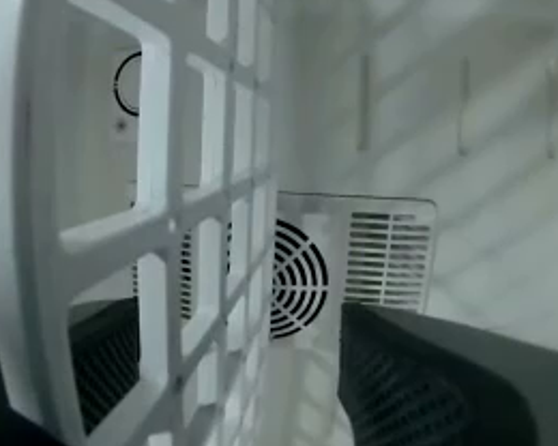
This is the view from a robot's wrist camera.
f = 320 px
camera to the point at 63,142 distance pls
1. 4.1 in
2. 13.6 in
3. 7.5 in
3
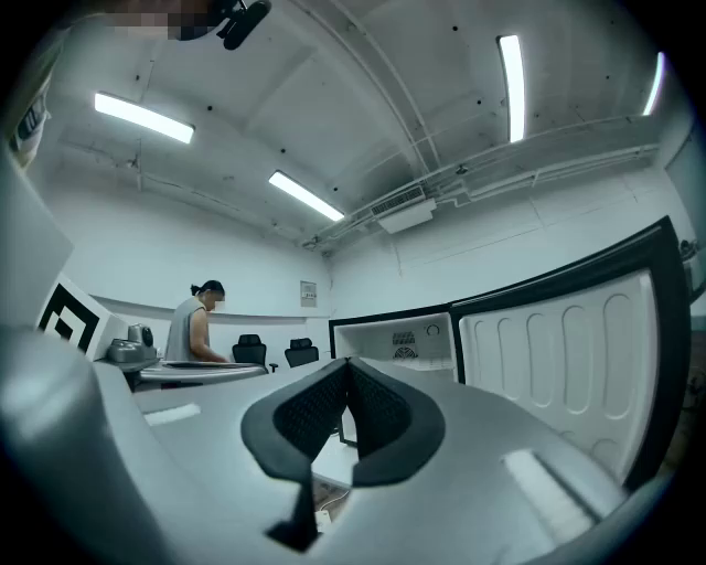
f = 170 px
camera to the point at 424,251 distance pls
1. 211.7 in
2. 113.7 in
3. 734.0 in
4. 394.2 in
2
